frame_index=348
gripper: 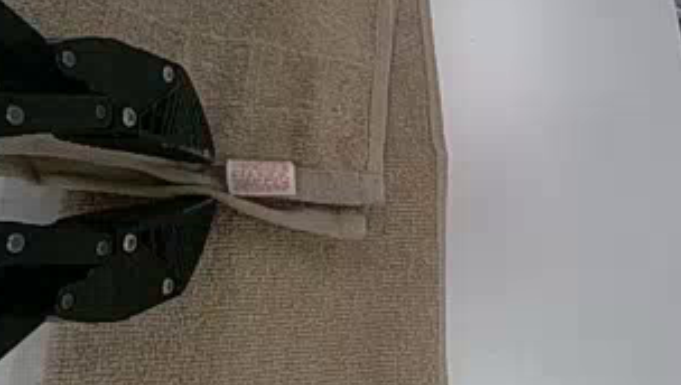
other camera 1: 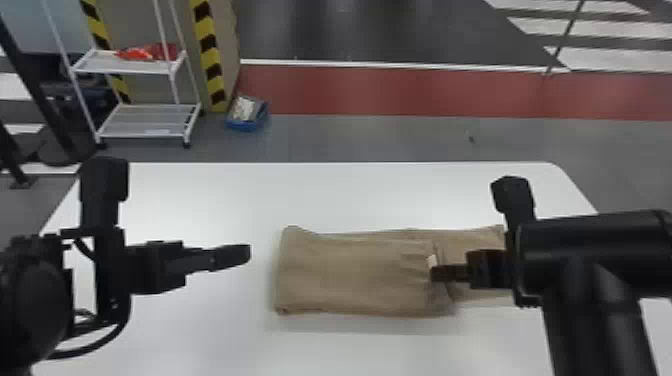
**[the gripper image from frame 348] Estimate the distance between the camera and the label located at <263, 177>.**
approximately 20.6 cm

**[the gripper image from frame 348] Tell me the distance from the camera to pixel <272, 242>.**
approximately 21.7 cm

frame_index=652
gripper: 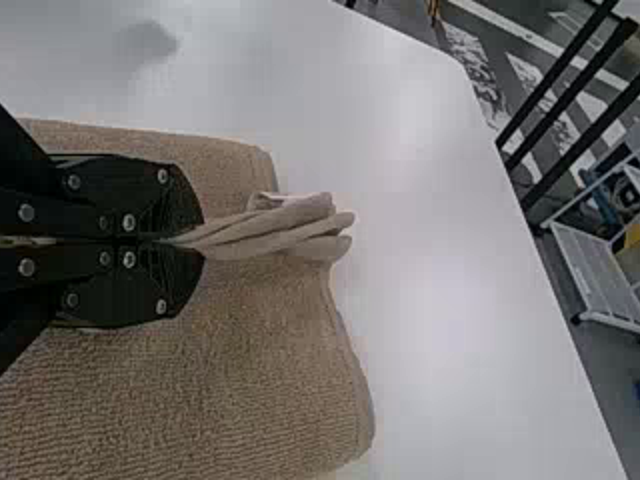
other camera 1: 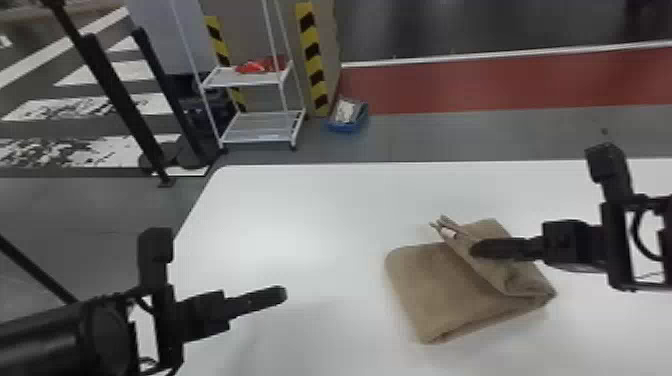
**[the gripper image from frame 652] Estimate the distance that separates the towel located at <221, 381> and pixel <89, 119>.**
approximately 23.4 cm

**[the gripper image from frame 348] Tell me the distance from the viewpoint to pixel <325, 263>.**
approximately 22.3 cm

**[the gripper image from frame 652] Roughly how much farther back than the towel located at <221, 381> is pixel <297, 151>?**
approximately 18.0 cm

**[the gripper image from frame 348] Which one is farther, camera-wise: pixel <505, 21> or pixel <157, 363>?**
pixel <505, 21>

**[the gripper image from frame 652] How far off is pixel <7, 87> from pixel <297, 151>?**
approximately 22.3 cm

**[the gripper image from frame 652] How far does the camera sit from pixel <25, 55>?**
approximately 36.0 cm

